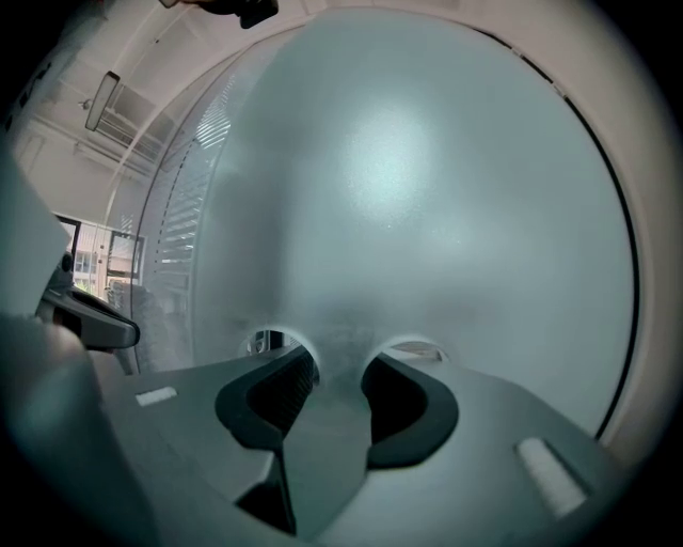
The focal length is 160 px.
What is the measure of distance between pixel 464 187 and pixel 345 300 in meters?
0.166

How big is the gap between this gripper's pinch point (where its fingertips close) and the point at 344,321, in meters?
0.020

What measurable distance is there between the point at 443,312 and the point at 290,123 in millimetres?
282

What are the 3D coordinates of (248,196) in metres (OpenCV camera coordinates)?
(-0.108, -0.086, 0.165)

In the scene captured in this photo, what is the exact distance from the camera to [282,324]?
11.4cm

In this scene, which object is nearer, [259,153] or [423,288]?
[423,288]

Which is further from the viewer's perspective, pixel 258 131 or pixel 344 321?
pixel 258 131

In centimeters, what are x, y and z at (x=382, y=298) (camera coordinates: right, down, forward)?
(2.9, 2.0, 10.8)

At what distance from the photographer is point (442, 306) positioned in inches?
4.09

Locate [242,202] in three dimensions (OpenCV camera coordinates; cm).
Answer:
(-11.5, -7.9, 16.6)

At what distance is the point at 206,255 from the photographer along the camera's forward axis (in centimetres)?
16.8

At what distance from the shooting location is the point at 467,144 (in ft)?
0.442

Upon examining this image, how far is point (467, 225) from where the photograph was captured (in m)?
0.129

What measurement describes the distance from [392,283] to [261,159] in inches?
8.22

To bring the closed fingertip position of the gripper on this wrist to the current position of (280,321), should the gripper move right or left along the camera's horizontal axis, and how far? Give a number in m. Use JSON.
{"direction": "left", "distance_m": 0.038}

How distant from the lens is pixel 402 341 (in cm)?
10.5

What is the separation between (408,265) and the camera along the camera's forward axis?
0.354 ft

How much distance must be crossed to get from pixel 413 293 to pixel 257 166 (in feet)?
0.724

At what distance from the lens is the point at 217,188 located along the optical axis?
0.590ft

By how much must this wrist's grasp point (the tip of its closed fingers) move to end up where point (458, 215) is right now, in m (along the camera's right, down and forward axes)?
(0.121, -0.105, 0.025)

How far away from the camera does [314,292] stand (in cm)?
11.3

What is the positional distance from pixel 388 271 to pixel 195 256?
236mm

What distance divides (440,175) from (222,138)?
34.1 centimetres
